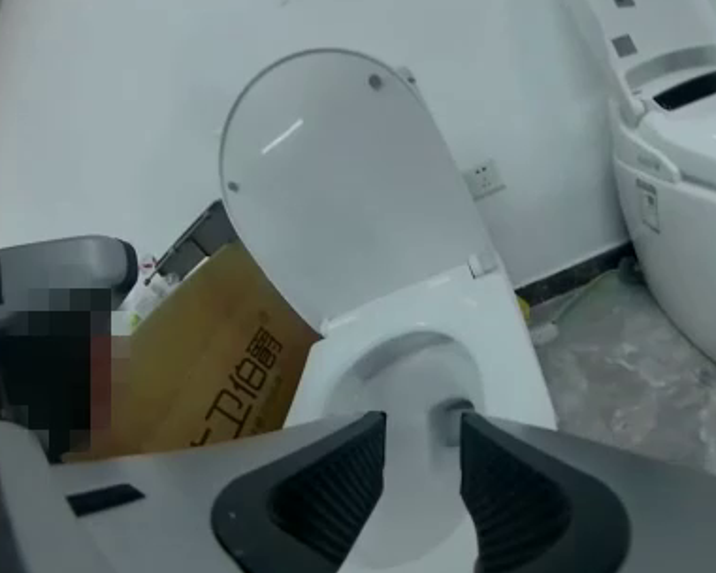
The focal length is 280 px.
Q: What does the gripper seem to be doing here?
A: Possibly tending to a toilet
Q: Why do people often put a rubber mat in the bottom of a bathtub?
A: It helps keep them from slipping on the wet surface.
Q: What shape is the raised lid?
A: It is a long oval with a rounded top.
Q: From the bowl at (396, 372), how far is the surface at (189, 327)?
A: They're about 39.3 centimetres apart.
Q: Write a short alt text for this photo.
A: A gripper's view of a white bathroom fixture, with a cardboard box to its left and a pale wall behind.
